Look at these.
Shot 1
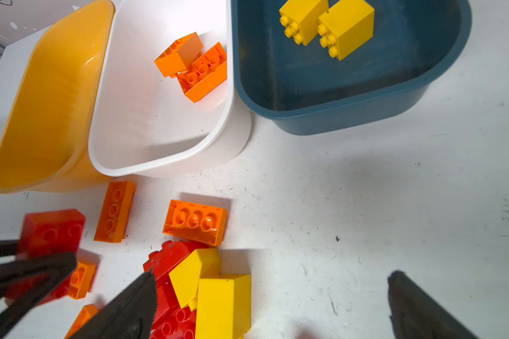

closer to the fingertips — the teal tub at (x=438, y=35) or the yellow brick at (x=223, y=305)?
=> The yellow brick.
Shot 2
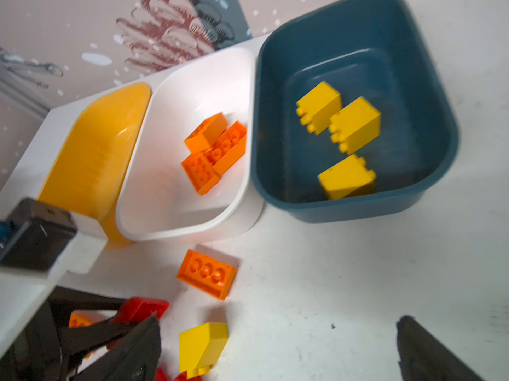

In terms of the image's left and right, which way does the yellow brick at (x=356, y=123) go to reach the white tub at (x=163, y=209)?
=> Left.
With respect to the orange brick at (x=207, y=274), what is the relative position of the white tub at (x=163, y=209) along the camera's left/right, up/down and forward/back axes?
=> Left: 7.6 cm, up: 6.1 cm, forward: 5.8 cm.
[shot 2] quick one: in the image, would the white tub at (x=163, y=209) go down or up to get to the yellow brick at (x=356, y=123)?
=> Up.
